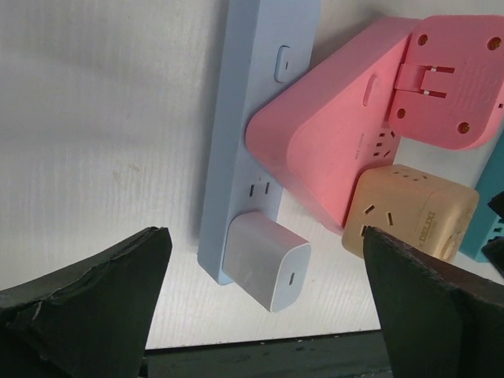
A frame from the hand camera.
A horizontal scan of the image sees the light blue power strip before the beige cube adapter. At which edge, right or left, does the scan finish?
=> right
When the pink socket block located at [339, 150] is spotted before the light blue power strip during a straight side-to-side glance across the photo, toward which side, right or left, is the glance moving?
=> left
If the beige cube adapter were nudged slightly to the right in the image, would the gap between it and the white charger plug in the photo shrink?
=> no
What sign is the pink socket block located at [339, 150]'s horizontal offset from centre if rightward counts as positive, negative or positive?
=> positive
